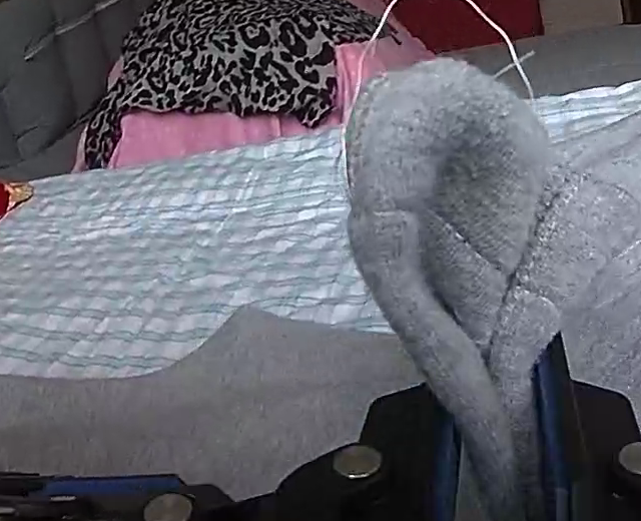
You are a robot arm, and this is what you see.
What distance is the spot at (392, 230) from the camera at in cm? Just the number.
9.5
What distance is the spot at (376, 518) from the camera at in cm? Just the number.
7.8
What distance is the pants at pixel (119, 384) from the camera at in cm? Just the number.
38.4
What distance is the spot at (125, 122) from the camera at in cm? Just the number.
123.2
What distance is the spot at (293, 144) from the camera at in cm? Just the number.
79.3
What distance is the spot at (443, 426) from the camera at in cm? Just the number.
9.3
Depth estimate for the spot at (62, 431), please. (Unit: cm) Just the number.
34.9
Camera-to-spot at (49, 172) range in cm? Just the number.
144.2
